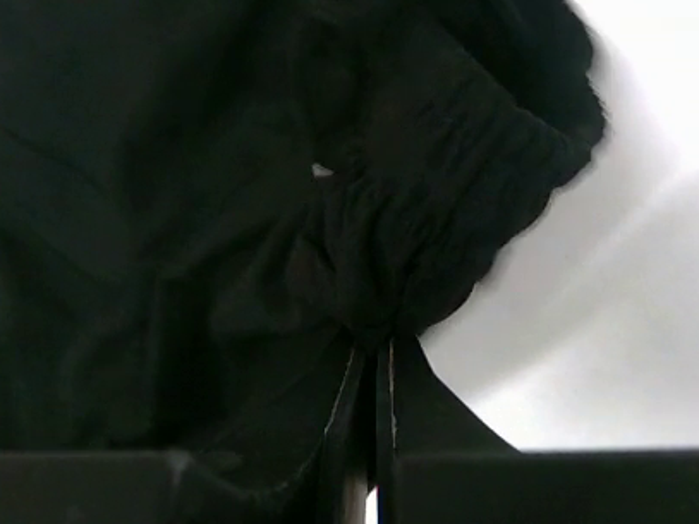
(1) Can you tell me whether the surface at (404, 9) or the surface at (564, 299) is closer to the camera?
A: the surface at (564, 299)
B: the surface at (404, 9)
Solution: B
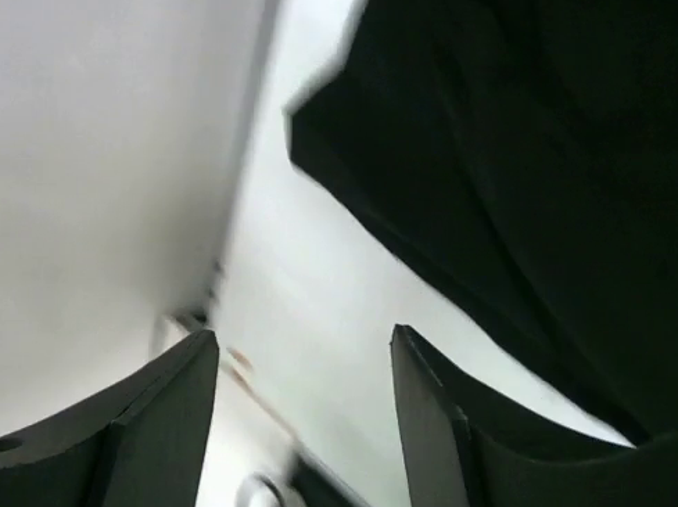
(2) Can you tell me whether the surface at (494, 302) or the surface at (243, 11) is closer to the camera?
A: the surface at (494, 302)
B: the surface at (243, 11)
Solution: A
